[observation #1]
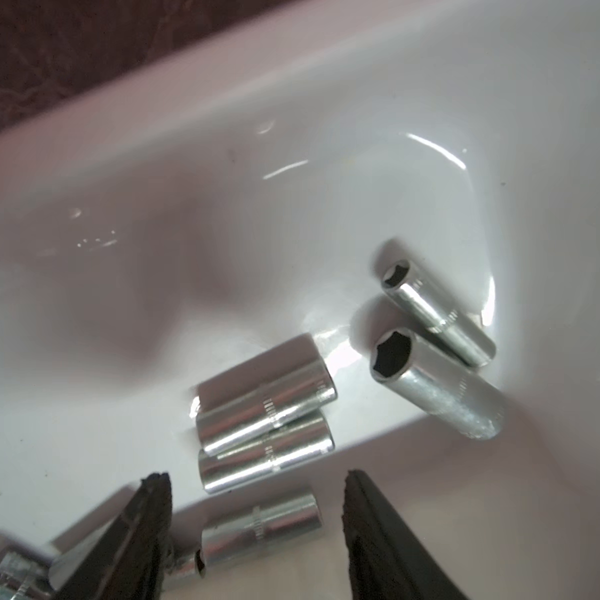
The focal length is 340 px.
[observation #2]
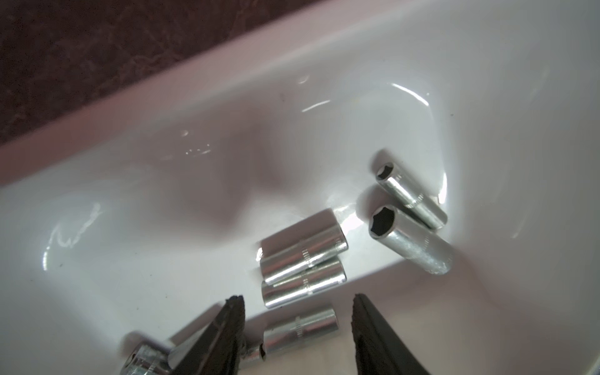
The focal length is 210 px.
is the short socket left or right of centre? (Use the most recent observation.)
Right
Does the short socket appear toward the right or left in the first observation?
Right
